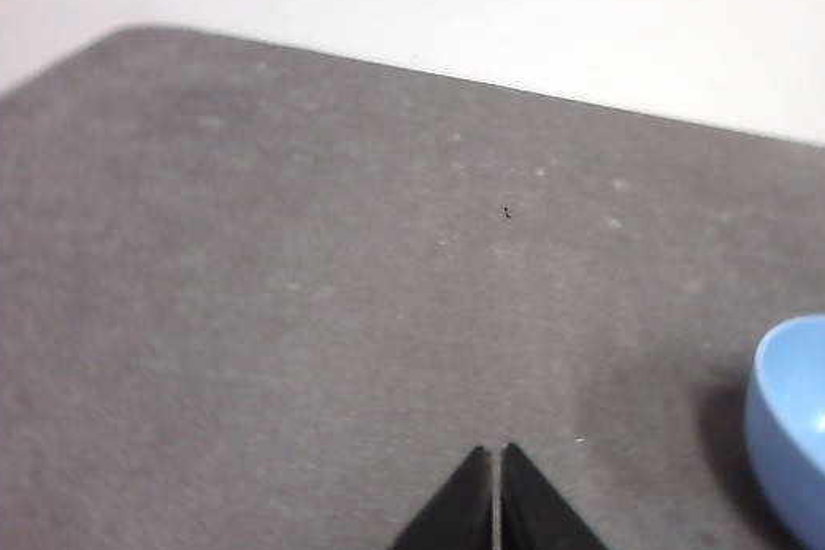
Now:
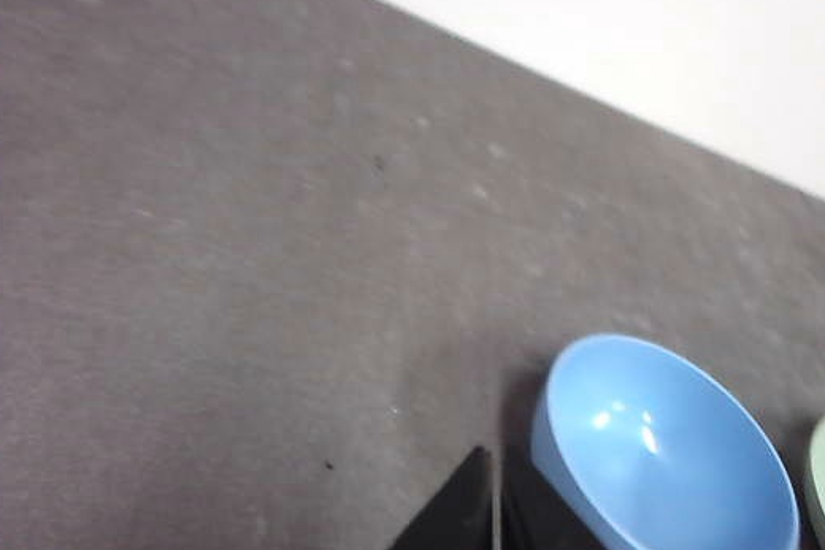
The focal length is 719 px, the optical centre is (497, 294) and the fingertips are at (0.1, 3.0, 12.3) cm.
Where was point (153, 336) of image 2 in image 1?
[318, 394]
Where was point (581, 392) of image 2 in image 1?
[797, 384]
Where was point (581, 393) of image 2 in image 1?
[797, 386]
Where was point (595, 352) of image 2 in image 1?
[800, 335]
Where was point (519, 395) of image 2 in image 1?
[714, 411]
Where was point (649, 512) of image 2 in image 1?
out of view
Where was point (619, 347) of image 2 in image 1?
out of view
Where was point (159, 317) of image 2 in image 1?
[322, 376]
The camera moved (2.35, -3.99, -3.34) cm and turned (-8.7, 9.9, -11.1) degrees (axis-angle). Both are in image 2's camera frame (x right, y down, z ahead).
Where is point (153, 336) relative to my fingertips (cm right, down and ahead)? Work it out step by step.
Same point in image 1: (318, 394)
Lens distortion: small
Corrected for the turn = (318, 394) rotated by (8.7, -9.9, 11.1) degrees = (174, 237)
Parallax in y = 237 - 336 = -99 px
Pixels from centre = 237 - 294 = -57 px
Depth = (focal length × move down - pixels from centre × move ahead) / parallax = (719 × (-3.99) - (-57) × (-3.34)) / (-99) = (-2868.81 - 190.38) / (-99) = -3059.19 / (-99) = 30.9 cm
Right of the camera = (x - centre x) × depth / focal length = (153 - 497) × 30.9 / 719 = -14.8 cm
Down from the camera = (y - centre y) × depth / focal length = (336 - 294) × 30.9 / 719 = 1.8 cm
From the fingertips = (right, down, depth) - fingertips = (-14.8, 1.8, 30.9) - (0.1, 3.0, 12.3) = (-14.9, -1.2, 18.6) cm
Between the fingers? no
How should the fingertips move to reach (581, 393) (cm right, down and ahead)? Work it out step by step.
Same point in image 1: (797, 386)
Lens distortion: small
Corrected for the turn = (797, 386) rotated by (8.7, -9.9, 11.1) degrees = (646, 316)
Parallax in y = 316 - 393 = -77 px
Pixels from centre = 316 - 294 = 22 px
Depth = (focal length × move down - pixels from centre × move ahead) / parallax = (719 × (-3.99) - 22 × (-3.34)) / (-77) = (-2868.81 - (-73.48)) / (-77) = -2795.33 / (-77) = 36.3 cm
Right of the camera = (x - centre x) × depth / focal length = (581 - 497) × 36.3 / 719 = 4.2 cm
Down from the camera = (y - centre y) × depth / focal length = (393 - 294) × 36.3 / 719 = 5.0 cm
From the fingertips = (right, down, depth) - fingertips = (4.2, 5.0, 36.3) - (0.1, 3.0, 12.3) = (4.1, 2.0, 24.0) cm
Between the fingers? no
